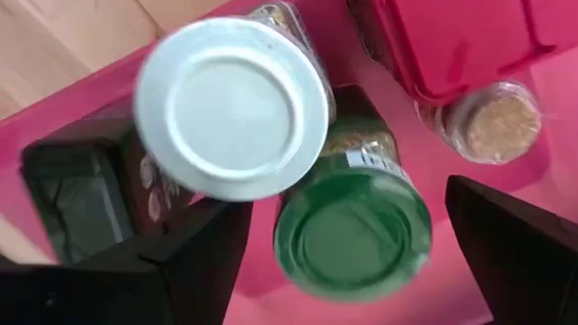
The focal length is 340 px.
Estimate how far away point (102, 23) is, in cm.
17.0
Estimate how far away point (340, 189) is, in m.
0.089
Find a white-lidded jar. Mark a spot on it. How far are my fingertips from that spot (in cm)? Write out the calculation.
Where the fingertips would meet: at (358, 195), depth ≈ 10.9 cm
White-lidded jar: at (232, 111), depth ≈ 7.7 cm
Ahead = object depth − fingertip depth = 7.7 − 10.9 = -3.2 cm
Right of the fingertips ≈ -3.2 cm
Down from the fingertips ≈ -2.5 cm
Straight-line distance = √(ahead² + right² + down²) = √((-3.2)² + (-3.2)² + (-2.5)²) = 5.2 cm
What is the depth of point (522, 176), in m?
0.215
